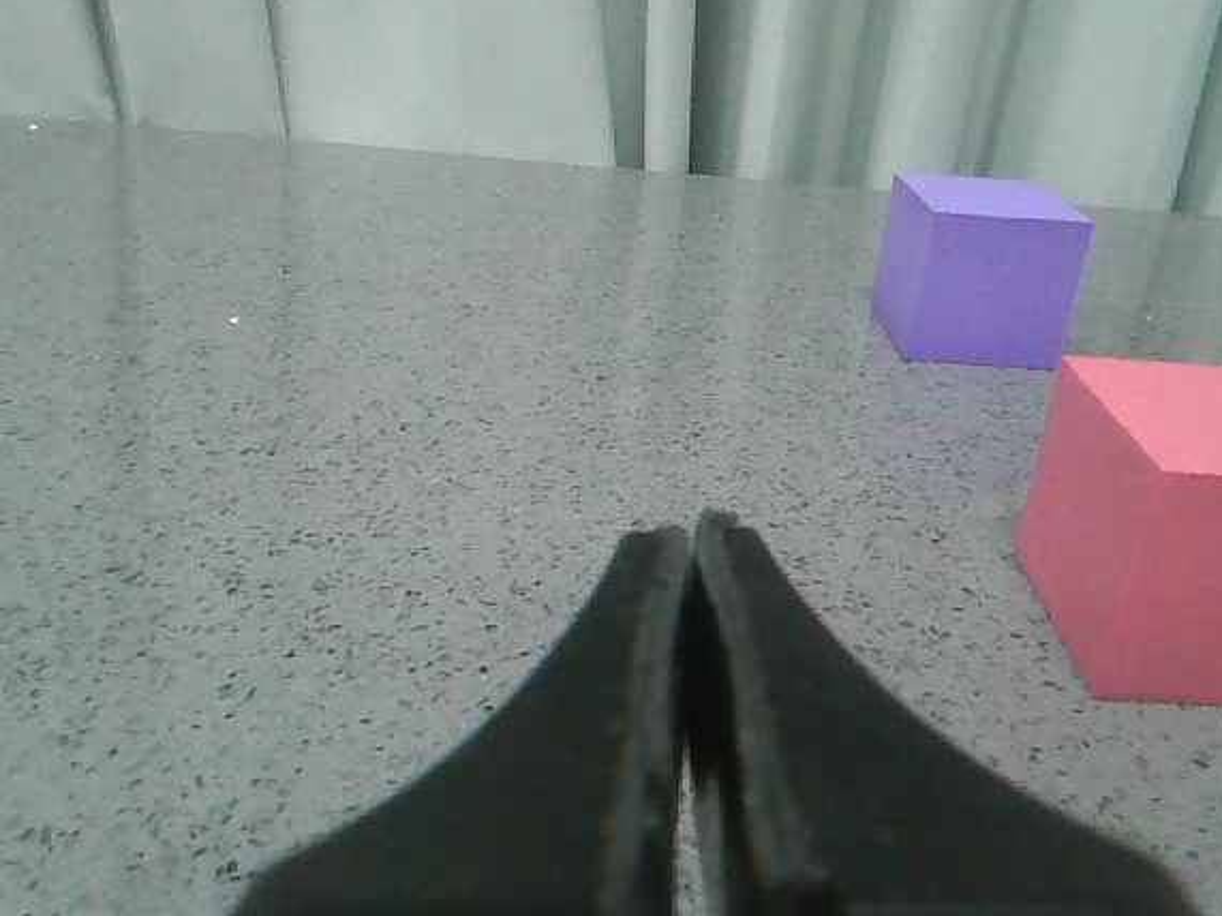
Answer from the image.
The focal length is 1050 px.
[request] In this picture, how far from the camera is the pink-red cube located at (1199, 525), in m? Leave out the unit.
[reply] 0.22
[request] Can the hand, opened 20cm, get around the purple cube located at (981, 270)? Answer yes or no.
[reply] yes
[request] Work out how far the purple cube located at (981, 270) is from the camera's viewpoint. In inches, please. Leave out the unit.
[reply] 15
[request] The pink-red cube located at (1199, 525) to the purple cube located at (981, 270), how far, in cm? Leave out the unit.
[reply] 18
